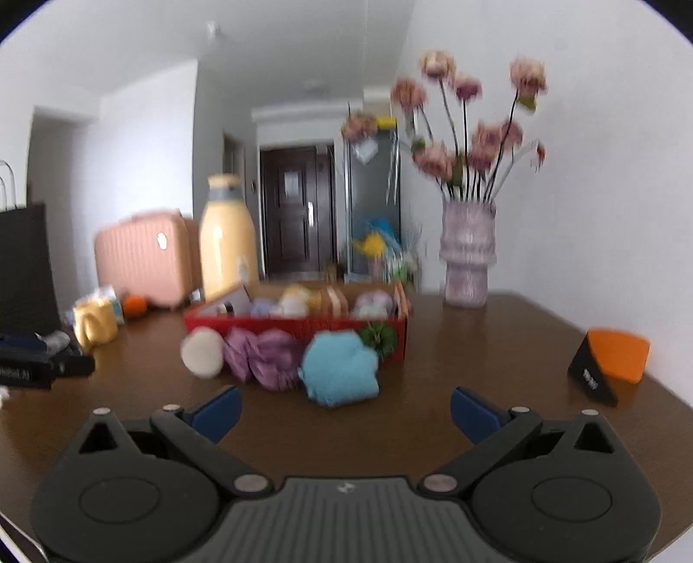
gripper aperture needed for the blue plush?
Around 3.3 inches, I'd say.
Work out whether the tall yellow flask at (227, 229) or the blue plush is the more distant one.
The tall yellow flask is deeper.
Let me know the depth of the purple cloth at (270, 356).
I'd say 14.8 inches.
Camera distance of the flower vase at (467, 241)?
The camera is 25.8 inches from the flower vase at (467, 241).
